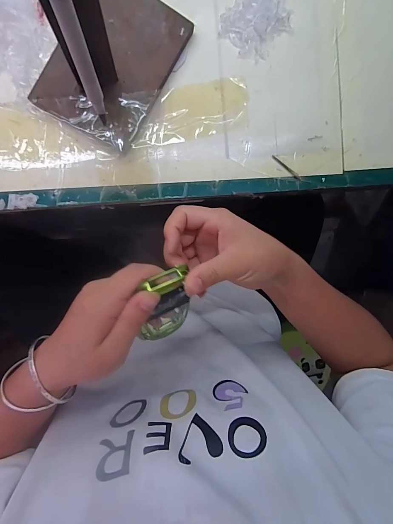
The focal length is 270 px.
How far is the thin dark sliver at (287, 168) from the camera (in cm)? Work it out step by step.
Endpoints: (271, 156), (301, 180)
Actual size: about 4.2 cm
Apparent size = sqrt((301 - 271)^2 + (180 - 156)^2) = 38 px
Distance from the camera = focal length * actual size / apparent size = 270 * 4.2 / 38 = 29.8 cm
